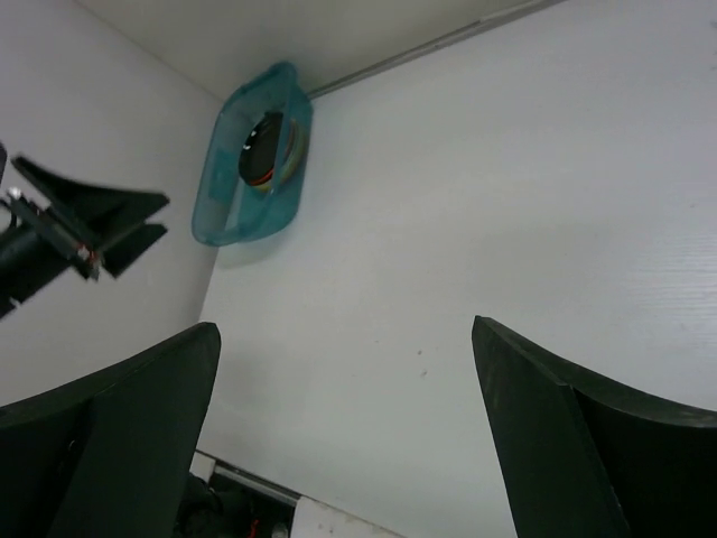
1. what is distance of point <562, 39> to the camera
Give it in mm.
about 570 mm
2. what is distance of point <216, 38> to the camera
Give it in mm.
about 827 mm
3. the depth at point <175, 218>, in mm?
about 912 mm
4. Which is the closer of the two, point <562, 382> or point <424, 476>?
point <562, 382>
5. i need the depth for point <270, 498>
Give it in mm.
about 622 mm
